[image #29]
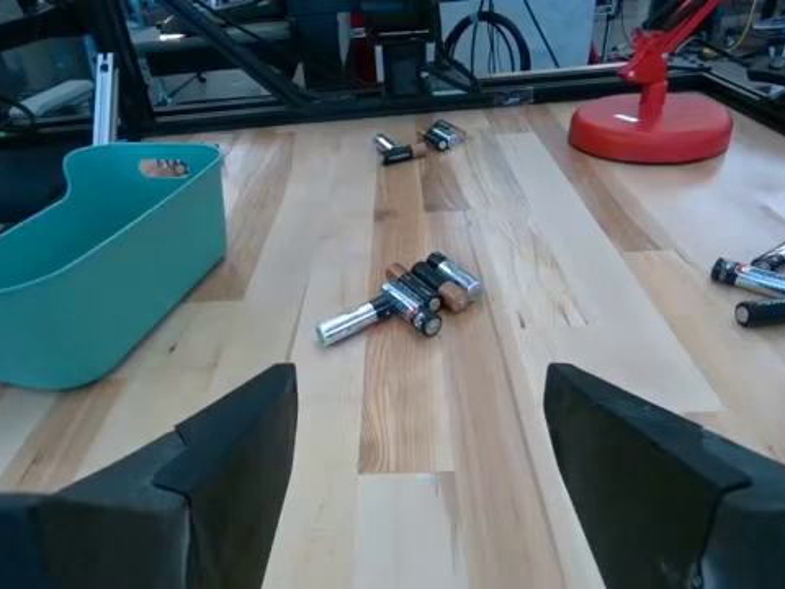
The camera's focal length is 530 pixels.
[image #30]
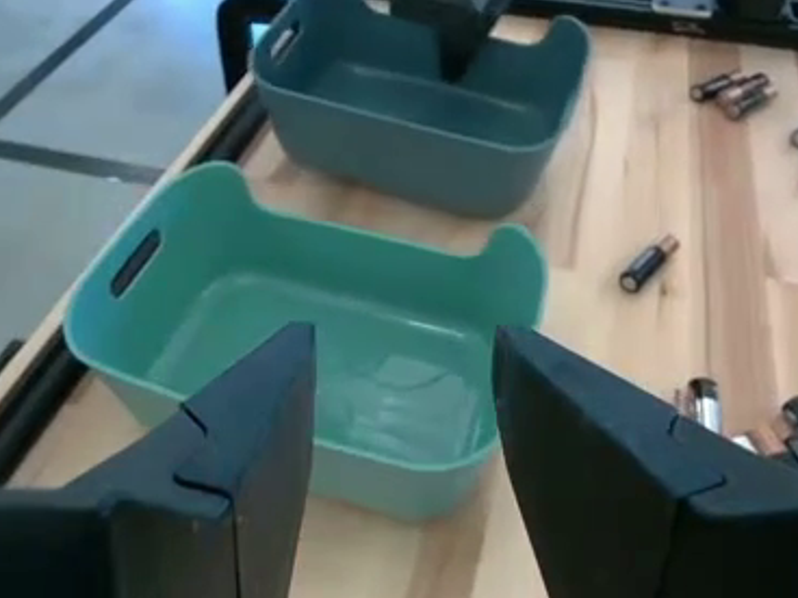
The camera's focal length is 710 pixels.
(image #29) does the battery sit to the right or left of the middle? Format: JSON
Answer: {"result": "right"}
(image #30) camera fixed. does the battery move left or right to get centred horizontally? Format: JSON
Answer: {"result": "left"}
